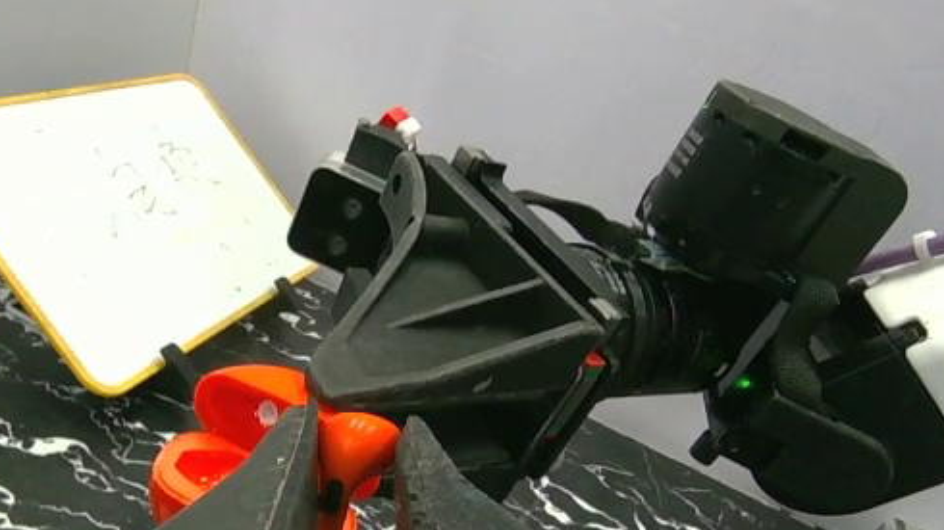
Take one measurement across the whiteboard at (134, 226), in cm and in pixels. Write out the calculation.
Real size: about 20.9 cm
Edges: (39, 95), (212, 334)
Size in the image = sqrt((212 - 39)^2 + (334 - 95)^2) = 295 px
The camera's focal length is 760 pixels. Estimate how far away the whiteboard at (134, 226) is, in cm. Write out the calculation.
Depth = focal length * real size / size in the image = 760 * 20.9 / 295 = 53.8 cm
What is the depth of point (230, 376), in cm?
17.1
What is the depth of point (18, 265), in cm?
45.6
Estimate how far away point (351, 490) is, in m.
0.146
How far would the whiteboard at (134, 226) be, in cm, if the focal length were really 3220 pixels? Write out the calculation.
Depth = focal length * real size / size in the image = 3220 * 20.9 / 295 = 228.1 cm
